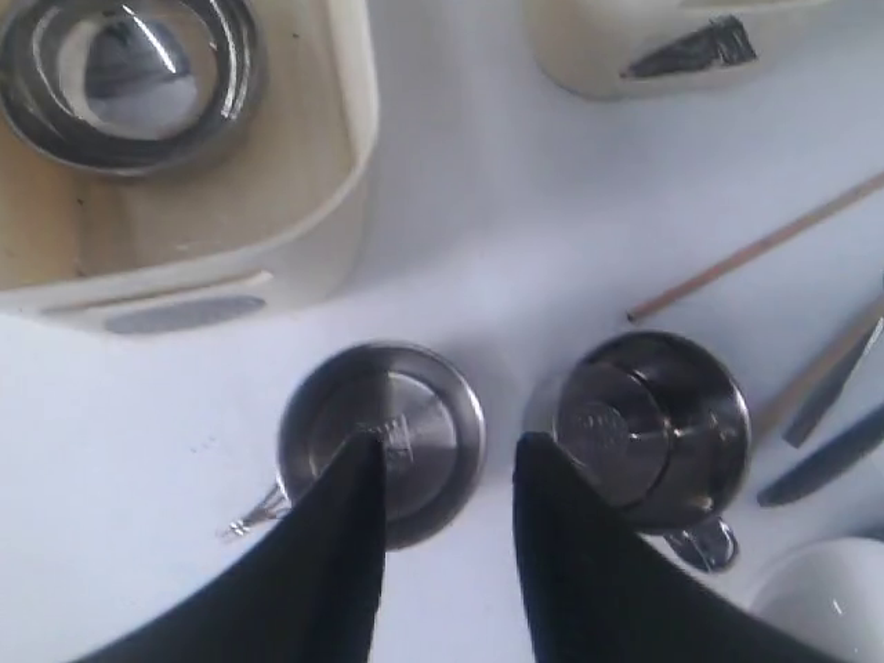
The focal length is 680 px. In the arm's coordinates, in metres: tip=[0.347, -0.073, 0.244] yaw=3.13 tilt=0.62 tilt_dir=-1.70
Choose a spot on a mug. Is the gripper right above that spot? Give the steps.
Mug: at (416, 416)
Spot straight below the gripper: (404, 480)
Offset right in the picture ≈ 0.006 m
Offset up in the picture ≈ 0.031 m
Picture right, in the arm's axes = (cos(yaw), sin(yaw)) = (cos(3.13), sin(3.13)) = (-1.000, 0.012)
Picture up, in the arm's axes = (-sin(yaw), cos(yaw)) = (-0.012, -1.000)
Move = offset right · picture right + offset up · picture up = 0.006 · (-1.000, 0.012) + 0.031 · (-0.012, -1.000) = (-0.006, -0.031) m
Goal = tip + move = (0.347, -0.073) + (-0.006, -0.031) = (0.341, -0.104) m
Length of the move = √((-0.006)² + (-0.031)²) = 0.032 m
Lined up (within 0.02 m)? 0.032 ≥ 0.02, so no
